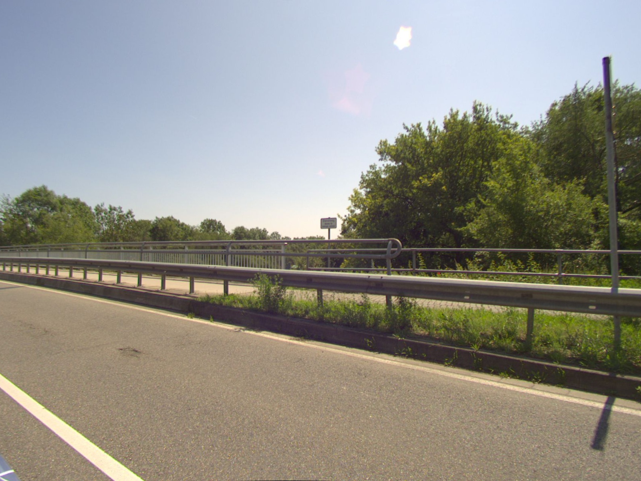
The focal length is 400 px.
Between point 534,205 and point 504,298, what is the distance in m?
12.2

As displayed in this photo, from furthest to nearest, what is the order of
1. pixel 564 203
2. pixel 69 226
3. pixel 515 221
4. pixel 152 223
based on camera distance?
pixel 152 223
pixel 69 226
pixel 515 221
pixel 564 203

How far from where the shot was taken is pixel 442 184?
22.3 meters

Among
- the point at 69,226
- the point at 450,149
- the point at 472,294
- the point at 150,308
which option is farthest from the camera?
the point at 69,226

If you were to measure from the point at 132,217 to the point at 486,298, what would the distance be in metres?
62.1

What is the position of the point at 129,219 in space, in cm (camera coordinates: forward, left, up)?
(5819, 2880, 305)

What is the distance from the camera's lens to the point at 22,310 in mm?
8844

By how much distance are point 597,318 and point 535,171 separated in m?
11.6

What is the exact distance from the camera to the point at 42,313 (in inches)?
331

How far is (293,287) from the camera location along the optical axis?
725 cm

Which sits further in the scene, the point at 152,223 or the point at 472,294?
the point at 152,223

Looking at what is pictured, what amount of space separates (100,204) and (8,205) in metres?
12.1

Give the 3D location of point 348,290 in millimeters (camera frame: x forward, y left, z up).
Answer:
(6482, -438, -776)

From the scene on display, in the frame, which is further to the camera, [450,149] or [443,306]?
[450,149]

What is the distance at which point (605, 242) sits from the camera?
15.3m

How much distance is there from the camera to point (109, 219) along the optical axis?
2208 inches

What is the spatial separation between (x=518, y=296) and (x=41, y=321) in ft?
27.4

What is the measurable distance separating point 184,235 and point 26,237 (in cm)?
2844

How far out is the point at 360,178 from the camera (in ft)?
94.4

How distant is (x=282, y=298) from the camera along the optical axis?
7232mm

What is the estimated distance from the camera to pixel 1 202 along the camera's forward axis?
45.5 m

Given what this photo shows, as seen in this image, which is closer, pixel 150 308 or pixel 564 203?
pixel 150 308

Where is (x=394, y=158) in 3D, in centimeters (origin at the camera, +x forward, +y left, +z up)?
(2457, -443, 485)
